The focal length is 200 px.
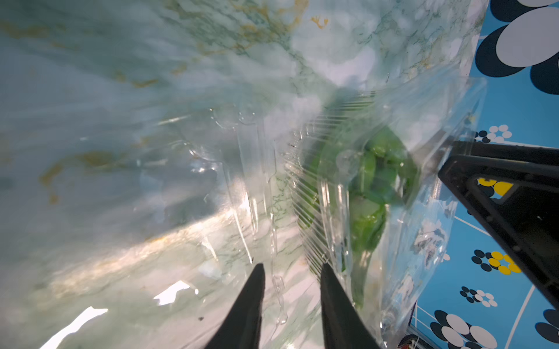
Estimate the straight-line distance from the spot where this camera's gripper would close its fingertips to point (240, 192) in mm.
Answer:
49

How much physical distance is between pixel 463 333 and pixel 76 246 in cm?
79.7

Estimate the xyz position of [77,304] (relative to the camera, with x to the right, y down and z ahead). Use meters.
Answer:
(-0.087, 0.054, 0.081)

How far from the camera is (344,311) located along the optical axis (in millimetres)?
66

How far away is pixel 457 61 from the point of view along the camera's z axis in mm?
281

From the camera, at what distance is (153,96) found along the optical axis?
0.078 meters

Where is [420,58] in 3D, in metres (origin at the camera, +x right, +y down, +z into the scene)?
(0.142, -0.107, 0.209)

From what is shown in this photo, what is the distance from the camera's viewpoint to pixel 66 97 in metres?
0.064

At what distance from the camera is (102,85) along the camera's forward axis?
2.69 inches

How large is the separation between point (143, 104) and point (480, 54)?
526mm

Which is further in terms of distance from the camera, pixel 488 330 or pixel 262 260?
pixel 488 330

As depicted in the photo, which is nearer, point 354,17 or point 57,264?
point 57,264

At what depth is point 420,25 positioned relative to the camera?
0.627 feet

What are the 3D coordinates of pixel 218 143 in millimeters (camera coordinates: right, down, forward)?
(-35, -10, 99)

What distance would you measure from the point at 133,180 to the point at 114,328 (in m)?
0.069

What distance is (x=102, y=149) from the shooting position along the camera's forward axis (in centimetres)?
7.3

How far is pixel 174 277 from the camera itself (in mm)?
103

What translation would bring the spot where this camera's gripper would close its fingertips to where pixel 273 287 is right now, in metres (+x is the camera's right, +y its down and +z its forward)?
(-0.012, 0.041, 0.061)

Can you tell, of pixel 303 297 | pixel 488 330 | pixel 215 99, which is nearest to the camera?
pixel 215 99

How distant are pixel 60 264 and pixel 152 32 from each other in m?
0.089

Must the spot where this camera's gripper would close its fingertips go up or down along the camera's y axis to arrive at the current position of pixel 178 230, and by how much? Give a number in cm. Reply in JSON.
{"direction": "up", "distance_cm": 2.0}

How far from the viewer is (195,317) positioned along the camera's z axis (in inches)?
4.64

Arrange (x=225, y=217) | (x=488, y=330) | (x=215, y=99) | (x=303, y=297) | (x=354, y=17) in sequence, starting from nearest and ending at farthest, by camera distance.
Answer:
(x=215, y=99)
(x=225, y=217)
(x=354, y=17)
(x=303, y=297)
(x=488, y=330)

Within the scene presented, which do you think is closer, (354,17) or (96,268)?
(96,268)

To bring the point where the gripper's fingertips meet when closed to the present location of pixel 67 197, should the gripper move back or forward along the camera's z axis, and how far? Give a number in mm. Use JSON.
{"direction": "back", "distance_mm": 25}

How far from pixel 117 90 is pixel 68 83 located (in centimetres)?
1.2

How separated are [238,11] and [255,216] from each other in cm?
10.4
